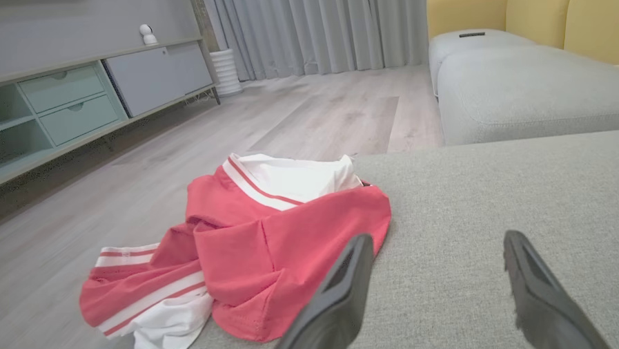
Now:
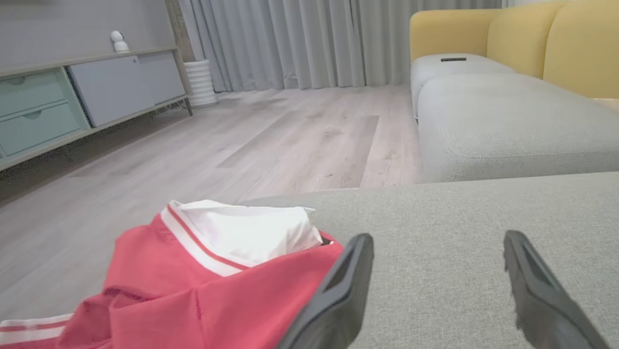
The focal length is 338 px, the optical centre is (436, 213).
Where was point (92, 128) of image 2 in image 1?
[129, 118]
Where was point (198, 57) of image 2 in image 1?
[222, 47]
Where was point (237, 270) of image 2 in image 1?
[293, 205]
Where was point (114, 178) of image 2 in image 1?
[153, 164]
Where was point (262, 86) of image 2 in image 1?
[284, 73]
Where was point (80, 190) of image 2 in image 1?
[124, 176]
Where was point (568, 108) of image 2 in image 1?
[588, 74]
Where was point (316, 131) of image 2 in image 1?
[338, 114]
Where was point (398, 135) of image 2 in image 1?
[419, 113]
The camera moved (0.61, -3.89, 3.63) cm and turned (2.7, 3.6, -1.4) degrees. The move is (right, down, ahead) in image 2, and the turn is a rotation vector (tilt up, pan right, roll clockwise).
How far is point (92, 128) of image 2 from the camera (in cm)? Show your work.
Same point in image 1: (129, 118)
Lens distortion: too large to triangulate
Depth by eye ≈ 173.7 cm
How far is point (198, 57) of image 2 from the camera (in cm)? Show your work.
Same point in image 1: (222, 47)
Lens distortion: too large to triangulate
Depth by eye ≈ 325.6 cm
